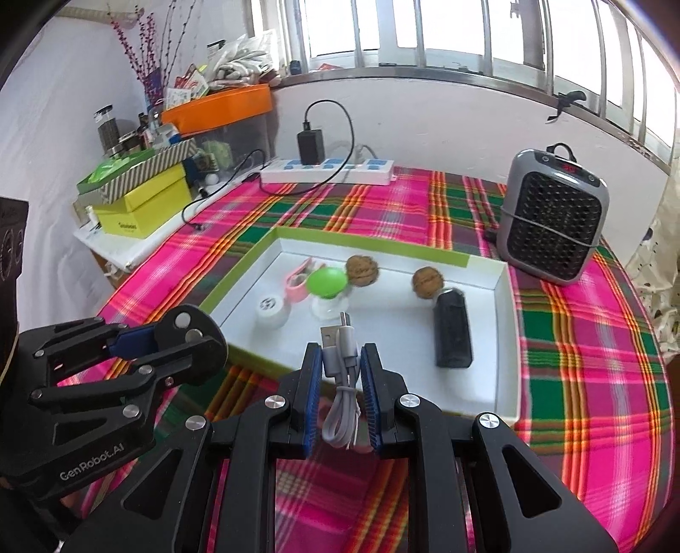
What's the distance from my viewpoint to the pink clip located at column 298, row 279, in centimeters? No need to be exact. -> 24
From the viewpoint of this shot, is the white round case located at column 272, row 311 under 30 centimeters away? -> yep
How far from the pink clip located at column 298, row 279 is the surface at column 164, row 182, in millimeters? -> 382
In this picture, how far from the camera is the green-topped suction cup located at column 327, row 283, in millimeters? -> 207
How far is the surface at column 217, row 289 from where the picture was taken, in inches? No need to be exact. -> 8
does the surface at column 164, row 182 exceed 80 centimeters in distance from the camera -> nope
